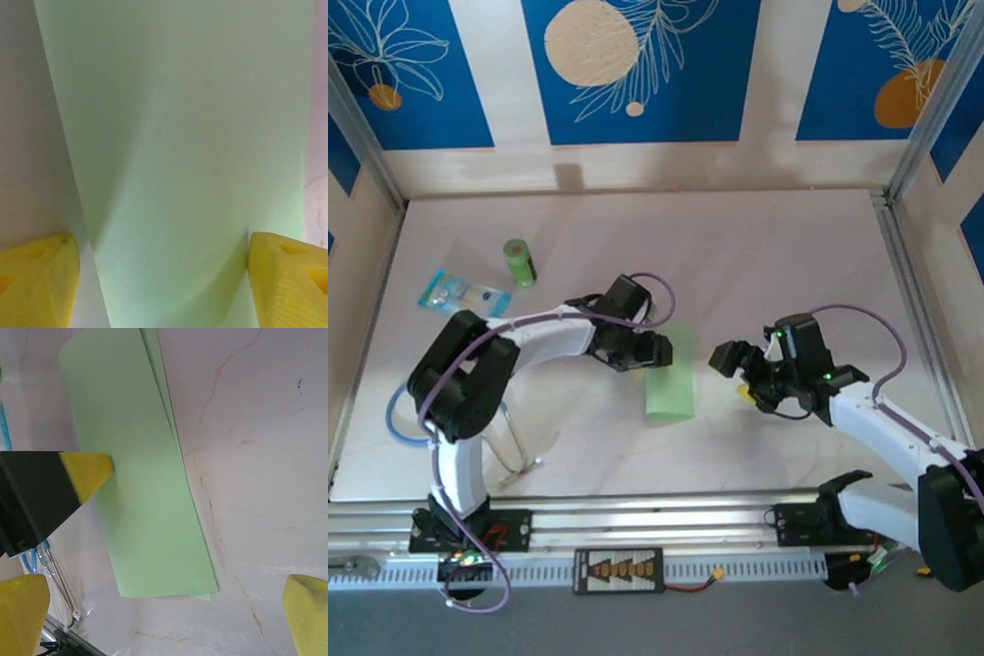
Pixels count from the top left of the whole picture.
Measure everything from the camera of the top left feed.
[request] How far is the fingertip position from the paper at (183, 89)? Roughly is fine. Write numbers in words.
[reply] two inches
